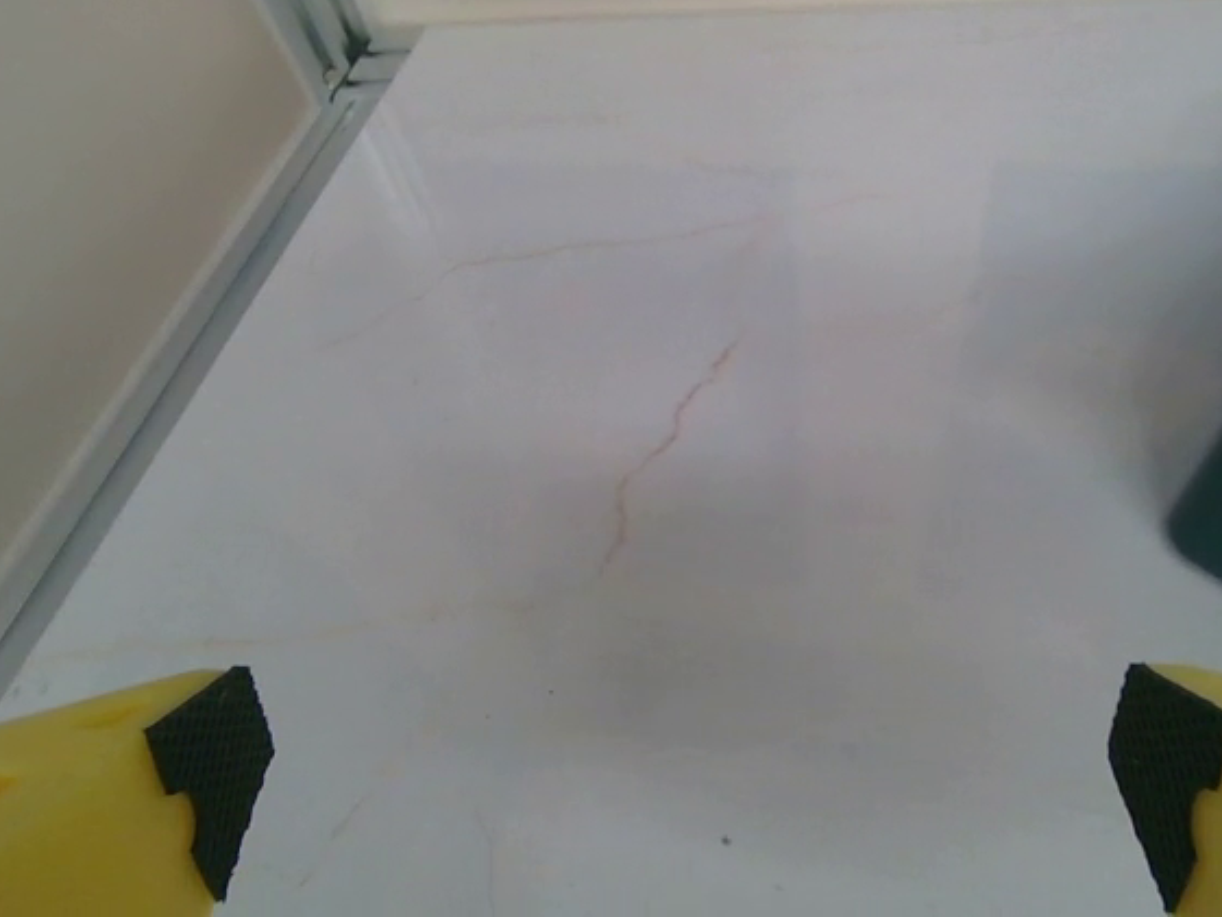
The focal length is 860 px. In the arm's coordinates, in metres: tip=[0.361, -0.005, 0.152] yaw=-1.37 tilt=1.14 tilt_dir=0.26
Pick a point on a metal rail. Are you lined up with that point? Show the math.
Metal rail: at (190, 340)
Where the gripper would land if it went straight down: (752, 912)
Offset right in the image ~ -0.225 m
Offset up in the image ~ 0.213 m
Image right, in the arm's axes = (cos(yaw), sin(yaw)) = (cos(-1.37), sin(-1.37)) = (0.199, -0.980)
Image up, in the arm's axes = (-sin(yaw), cos(yaw)) = (0.980, 0.199)
Move = offset right * image right + offset up * image up = -0.225 * (0.199, -0.980) + 0.213 * (0.980, 0.199) = (0.164, 0.263) m
Goal = tip + move = (0.361, -0.005) + (0.164, 0.263) = (0.525, 0.258) m
Length of the move = sqrt(0.164**2 + 0.263**2) = 0.310 m
Lined up (within 0.02 m)? 0.310 >= 0.02, so no
